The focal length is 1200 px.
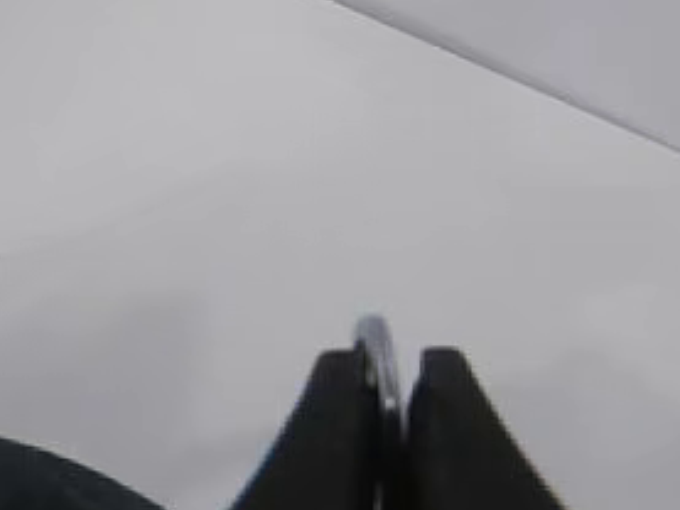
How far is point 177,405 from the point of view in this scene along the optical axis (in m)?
0.420

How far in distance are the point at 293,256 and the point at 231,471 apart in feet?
0.308

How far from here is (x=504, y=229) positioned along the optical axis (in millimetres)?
448

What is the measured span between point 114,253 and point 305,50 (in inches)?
5.32

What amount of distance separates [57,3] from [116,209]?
0.165 meters

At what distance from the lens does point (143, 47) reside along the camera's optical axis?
0.568m

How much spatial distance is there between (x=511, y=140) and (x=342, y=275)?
93 millimetres

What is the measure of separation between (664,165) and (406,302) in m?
0.115

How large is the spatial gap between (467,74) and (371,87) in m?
0.042

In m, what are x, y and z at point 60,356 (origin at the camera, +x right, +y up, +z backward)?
(-0.101, -0.036, -0.446)

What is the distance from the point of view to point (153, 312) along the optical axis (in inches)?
17.77

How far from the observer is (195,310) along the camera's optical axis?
0.449 metres

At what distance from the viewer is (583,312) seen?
1.360 ft

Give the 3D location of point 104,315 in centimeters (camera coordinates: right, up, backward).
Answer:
(-8.7, -2.2, -45.5)

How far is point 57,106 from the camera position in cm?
54.9

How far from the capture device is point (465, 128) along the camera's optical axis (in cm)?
48.9

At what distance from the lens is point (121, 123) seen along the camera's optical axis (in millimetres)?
532

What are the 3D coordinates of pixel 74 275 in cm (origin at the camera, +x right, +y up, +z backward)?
(-10.2, -0.8, -47.2)
